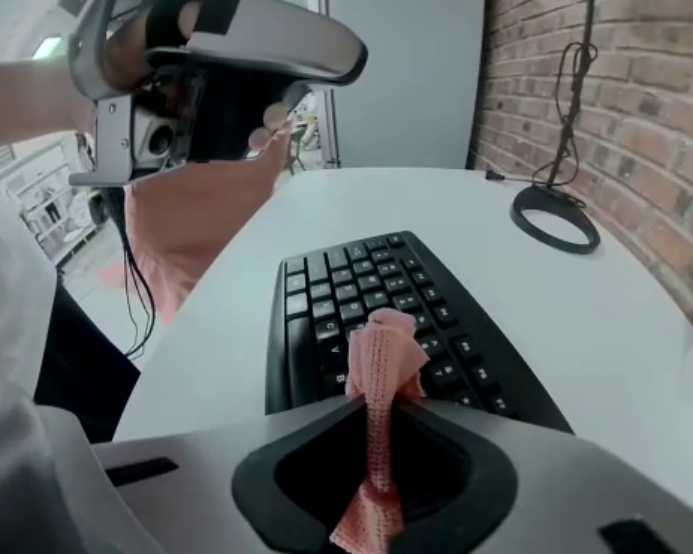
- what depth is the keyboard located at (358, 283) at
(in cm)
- 18.0 cm
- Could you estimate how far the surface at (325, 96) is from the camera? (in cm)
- 64.9 cm
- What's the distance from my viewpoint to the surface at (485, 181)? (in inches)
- 15.1 in
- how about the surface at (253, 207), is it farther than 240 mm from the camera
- Yes
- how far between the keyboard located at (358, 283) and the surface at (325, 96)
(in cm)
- 77.1 cm
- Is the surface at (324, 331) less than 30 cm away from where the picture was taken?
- Yes
